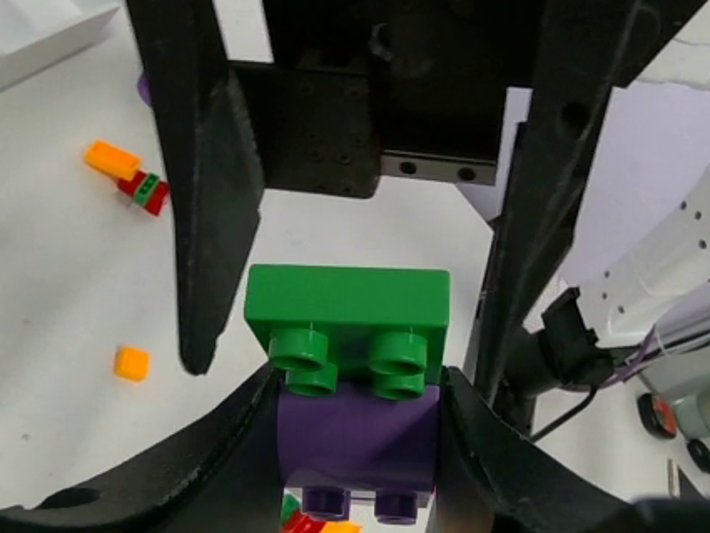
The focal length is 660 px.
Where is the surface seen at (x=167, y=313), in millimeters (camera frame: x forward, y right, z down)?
(434, -122, 31)

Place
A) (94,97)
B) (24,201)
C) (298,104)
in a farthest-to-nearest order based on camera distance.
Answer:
(94,97)
(24,201)
(298,104)

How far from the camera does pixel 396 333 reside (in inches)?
3.94

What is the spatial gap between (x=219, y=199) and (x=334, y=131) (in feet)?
0.148

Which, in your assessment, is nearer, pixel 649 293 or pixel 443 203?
pixel 649 293

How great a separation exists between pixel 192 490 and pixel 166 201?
411 millimetres

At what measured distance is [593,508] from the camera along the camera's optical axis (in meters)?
0.068

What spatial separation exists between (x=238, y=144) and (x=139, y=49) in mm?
38

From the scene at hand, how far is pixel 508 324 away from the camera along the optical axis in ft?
0.538

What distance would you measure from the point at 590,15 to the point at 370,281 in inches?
3.38

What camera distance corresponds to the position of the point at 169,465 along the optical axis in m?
0.087

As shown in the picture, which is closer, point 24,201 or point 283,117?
point 283,117

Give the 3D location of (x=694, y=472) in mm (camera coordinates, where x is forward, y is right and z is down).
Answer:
(1007, 546, 331)

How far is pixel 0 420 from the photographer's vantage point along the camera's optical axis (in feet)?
1.079

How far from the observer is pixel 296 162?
8.73 inches

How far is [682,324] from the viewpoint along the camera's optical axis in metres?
0.904

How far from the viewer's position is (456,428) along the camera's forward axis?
10.2 cm

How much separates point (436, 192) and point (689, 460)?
628mm

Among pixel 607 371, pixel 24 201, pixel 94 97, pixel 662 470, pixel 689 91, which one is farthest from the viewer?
pixel 662 470

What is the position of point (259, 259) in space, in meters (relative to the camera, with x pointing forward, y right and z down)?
(0.523, -0.075, -0.005)

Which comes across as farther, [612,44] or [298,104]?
[298,104]

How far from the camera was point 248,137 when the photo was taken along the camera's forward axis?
20.4cm

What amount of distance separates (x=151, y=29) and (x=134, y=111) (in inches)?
14.08
